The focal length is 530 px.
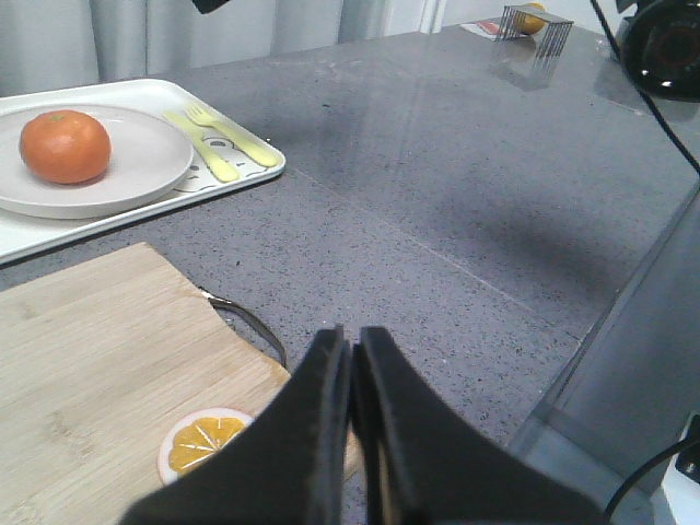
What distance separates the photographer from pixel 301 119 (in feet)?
2.319

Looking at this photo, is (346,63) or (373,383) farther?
(346,63)

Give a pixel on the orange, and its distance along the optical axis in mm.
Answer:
(65, 146), 454 mm

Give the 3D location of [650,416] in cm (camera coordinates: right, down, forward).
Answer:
(61.9, 36.8, 111.9)

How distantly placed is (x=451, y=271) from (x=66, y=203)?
324mm

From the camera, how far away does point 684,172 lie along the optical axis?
0.764m

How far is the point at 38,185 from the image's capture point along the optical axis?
0.480 metres

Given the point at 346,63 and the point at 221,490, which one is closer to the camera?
the point at 221,490

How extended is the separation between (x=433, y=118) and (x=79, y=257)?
20.77 inches

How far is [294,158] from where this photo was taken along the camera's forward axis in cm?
61.5

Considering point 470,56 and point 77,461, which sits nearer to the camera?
point 77,461

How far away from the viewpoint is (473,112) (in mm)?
832

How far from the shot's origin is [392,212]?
55.0cm

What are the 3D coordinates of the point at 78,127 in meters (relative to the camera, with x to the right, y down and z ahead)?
(-0.234, -0.095, 0.464)

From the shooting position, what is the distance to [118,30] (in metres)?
0.690

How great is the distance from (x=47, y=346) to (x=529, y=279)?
0.387m

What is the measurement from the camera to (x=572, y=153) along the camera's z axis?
755 mm

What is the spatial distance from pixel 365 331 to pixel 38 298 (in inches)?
12.57
